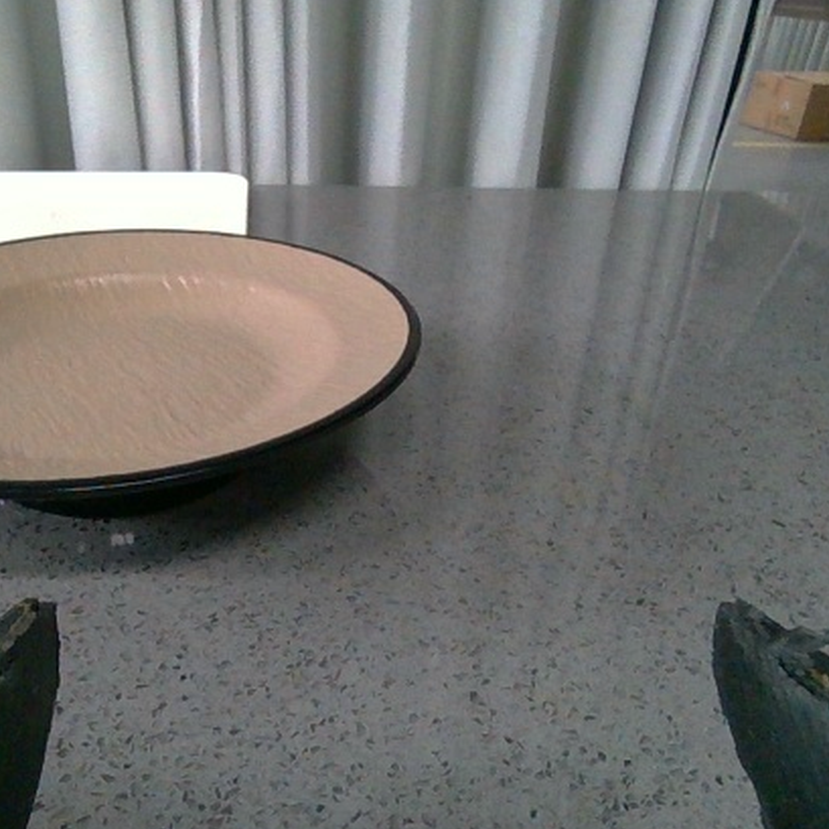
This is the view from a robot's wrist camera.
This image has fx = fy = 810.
Query: How far would my fingertips travel in a straight line to get to the plate located at (x=55, y=371) (inches)? Answer in a sentence.
Result: I'd put it at 9.7 in.
